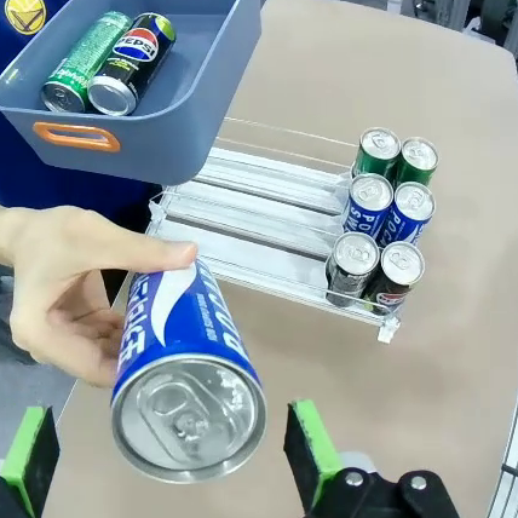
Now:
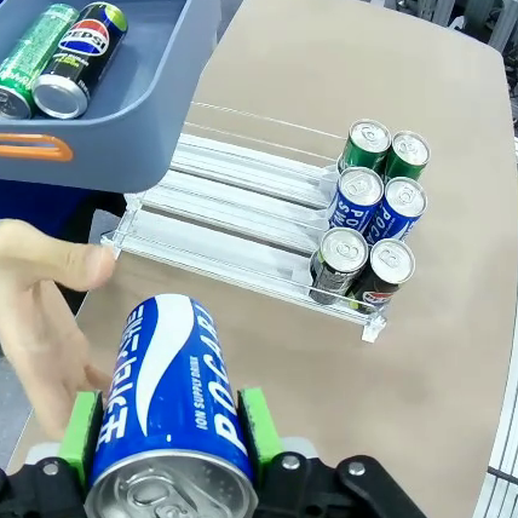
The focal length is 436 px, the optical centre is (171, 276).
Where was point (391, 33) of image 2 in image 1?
[404, 40]
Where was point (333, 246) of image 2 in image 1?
[345, 250]
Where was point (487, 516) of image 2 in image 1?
[504, 514]
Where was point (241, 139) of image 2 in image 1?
[260, 150]
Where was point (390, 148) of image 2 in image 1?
[400, 154]
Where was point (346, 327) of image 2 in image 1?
[362, 328]
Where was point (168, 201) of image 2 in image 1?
[191, 211]
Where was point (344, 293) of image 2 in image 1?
[359, 295]
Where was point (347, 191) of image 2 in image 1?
[359, 197]
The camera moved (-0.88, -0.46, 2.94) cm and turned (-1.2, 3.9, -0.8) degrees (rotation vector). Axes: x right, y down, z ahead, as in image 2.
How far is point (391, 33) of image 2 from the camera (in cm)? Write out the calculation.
Match in image 1: (404, 40)
Lens distortion: too large to triangulate
Depth ≈ 71.9 cm
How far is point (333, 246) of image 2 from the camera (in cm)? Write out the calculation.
Match in image 1: (345, 250)
Lens distortion: too large to triangulate
Depth ≈ 43.7 cm
